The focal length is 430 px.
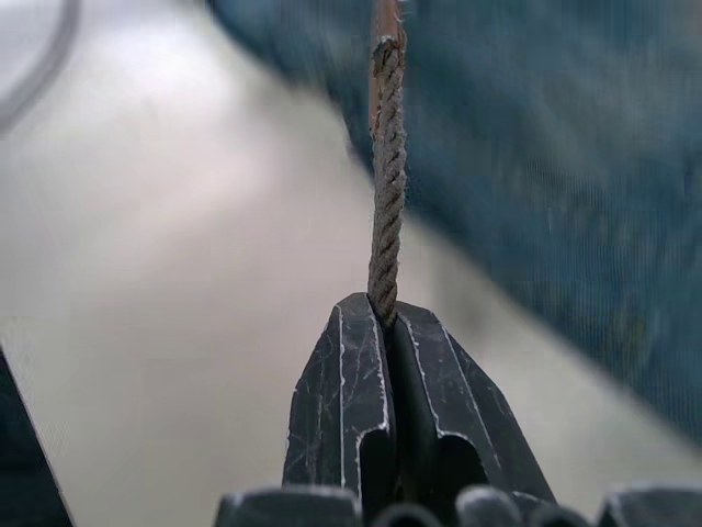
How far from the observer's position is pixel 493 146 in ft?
0.564

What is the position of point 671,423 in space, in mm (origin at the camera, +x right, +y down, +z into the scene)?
(98, 49, 130)

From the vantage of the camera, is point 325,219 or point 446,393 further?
point 325,219

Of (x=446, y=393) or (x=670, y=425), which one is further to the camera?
(x=670, y=425)

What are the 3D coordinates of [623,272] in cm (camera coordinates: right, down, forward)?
(9.2, 0.3, 14.5)

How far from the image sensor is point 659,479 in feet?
0.412

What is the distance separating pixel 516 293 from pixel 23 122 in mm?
262

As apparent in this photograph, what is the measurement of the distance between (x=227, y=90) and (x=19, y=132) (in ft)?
0.374

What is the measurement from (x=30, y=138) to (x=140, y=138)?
6.3 centimetres

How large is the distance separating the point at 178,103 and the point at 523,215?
0.180m

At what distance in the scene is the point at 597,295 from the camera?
0.143 meters

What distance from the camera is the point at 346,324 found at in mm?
77

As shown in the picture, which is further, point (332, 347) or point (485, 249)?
point (485, 249)

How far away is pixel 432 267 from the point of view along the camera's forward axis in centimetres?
16.5

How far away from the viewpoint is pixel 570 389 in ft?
0.458

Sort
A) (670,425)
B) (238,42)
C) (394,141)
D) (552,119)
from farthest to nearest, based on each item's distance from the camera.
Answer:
(238,42)
(552,119)
(670,425)
(394,141)

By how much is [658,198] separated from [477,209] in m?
0.064

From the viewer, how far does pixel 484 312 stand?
0.155 m

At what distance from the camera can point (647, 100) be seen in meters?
0.174

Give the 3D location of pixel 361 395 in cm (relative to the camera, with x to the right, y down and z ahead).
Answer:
(0.1, 1.9, 6.1)

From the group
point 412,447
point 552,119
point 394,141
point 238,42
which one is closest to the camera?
point 412,447

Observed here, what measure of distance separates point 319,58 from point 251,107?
4.1cm

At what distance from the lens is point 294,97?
0.216 meters
